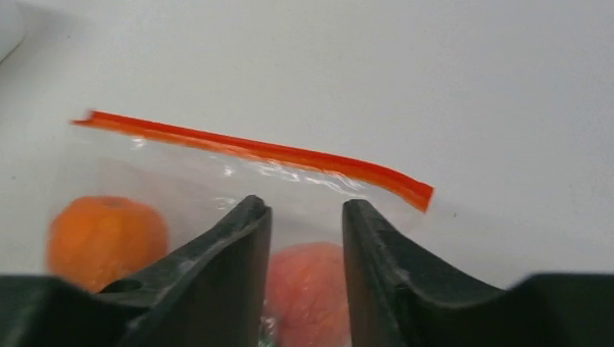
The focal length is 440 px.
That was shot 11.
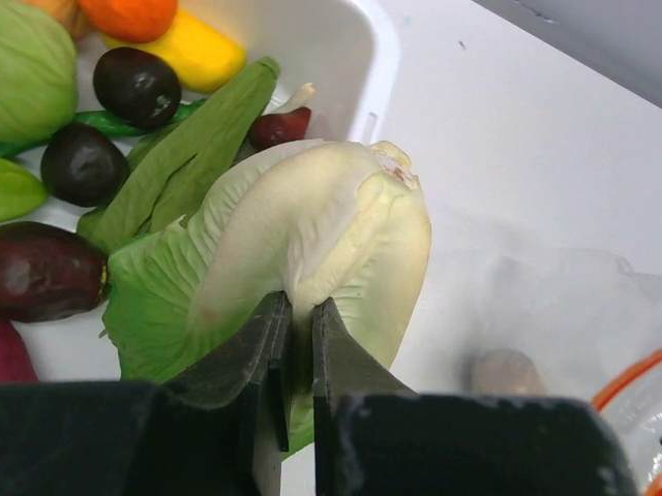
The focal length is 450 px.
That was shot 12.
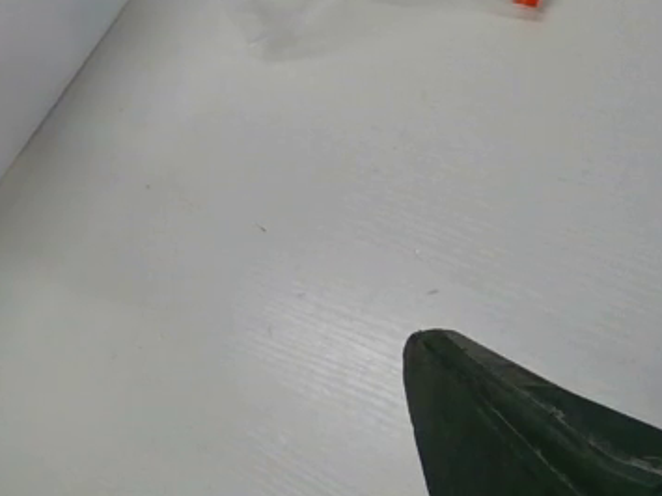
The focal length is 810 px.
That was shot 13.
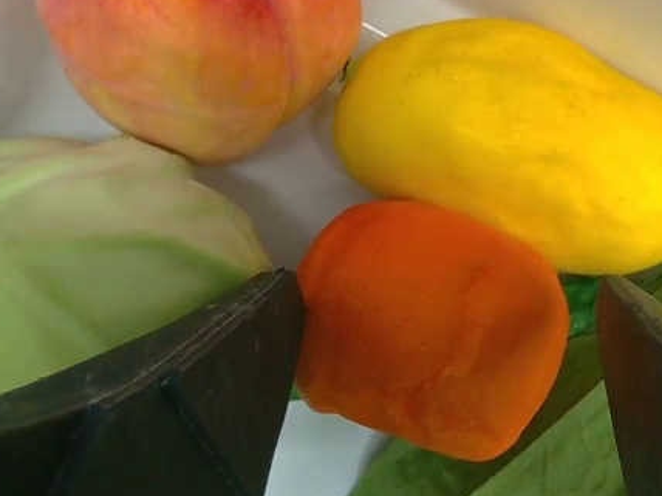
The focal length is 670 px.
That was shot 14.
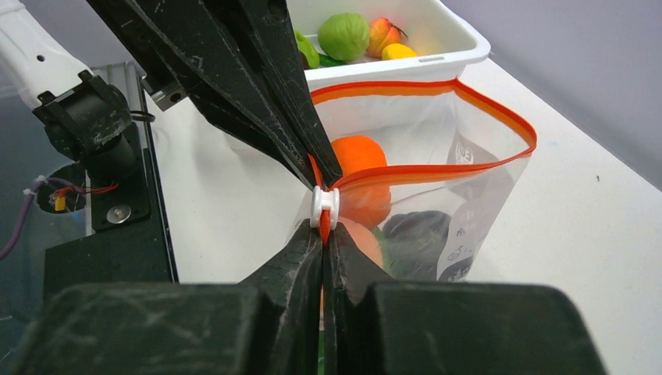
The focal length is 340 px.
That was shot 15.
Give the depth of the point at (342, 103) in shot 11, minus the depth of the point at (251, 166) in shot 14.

0.197m

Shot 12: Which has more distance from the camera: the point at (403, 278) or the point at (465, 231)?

The point at (465, 231)

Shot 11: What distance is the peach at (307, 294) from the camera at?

~0.323m

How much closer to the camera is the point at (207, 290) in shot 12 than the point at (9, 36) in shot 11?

0.317m

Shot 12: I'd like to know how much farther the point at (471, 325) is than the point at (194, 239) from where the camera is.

~0.390m

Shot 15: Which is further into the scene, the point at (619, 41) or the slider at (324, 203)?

The point at (619, 41)

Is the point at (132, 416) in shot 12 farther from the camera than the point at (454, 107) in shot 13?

No

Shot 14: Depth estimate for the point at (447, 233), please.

~0.157m

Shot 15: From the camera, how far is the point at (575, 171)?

~0.531m

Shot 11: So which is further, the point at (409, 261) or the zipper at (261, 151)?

The zipper at (261, 151)

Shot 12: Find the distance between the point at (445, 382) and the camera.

~0.517m

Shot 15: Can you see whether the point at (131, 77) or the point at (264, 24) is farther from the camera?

The point at (131, 77)

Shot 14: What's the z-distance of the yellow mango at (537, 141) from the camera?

~0.161m

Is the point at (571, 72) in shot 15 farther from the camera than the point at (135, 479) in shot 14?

Yes

